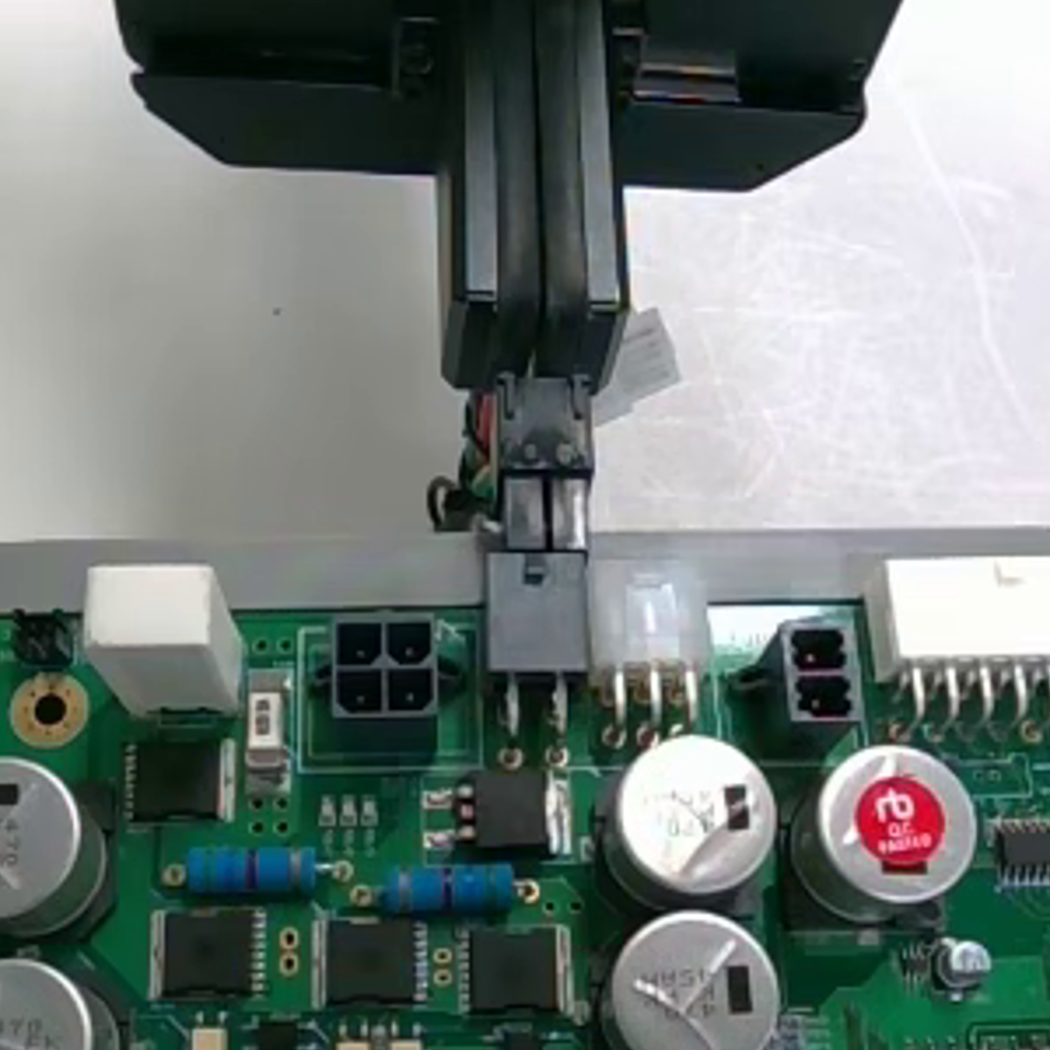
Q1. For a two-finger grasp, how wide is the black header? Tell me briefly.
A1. Looks like 13 mm.

